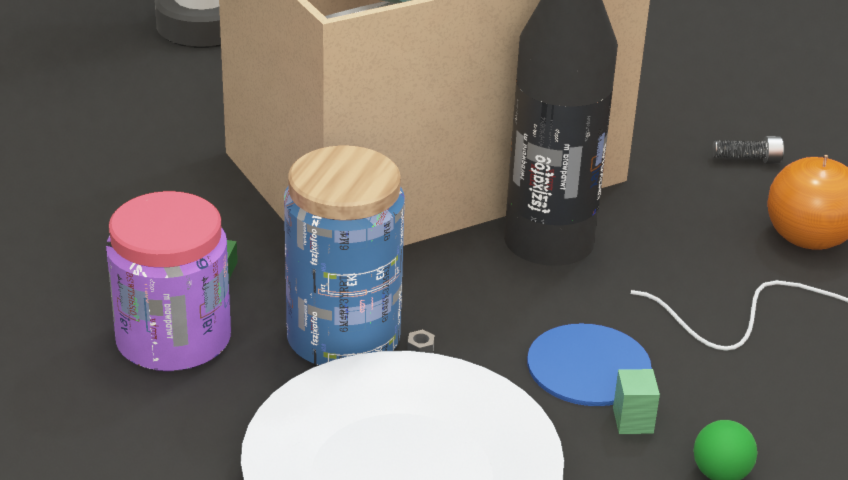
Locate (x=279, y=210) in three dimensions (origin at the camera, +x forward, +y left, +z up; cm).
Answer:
(131.3, 12.2, 2.5)

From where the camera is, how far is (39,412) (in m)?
1.102

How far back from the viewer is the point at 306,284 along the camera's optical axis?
1.110m

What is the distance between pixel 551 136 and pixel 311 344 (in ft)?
0.815

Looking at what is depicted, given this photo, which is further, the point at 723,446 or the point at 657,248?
the point at 657,248

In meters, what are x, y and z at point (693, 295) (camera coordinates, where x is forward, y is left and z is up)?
(1.244, -0.216, -0.045)

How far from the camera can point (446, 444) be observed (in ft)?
3.552

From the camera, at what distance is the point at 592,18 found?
1162 millimetres

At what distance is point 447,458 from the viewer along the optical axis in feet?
3.514

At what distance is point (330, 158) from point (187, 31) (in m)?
0.488

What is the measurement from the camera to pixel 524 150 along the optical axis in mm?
1224

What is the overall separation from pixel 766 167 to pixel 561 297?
0.946 ft

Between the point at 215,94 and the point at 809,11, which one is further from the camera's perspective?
the point at 809,11

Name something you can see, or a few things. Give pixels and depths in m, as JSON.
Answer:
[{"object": "bolt", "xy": [751, 149], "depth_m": 1.404}, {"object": "block", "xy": [636, 401], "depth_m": 1.087}]

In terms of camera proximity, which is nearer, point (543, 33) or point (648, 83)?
point (543, 33)

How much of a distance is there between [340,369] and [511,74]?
0.292 meters

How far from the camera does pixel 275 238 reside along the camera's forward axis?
1.289m

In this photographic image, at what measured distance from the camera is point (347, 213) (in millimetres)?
1070
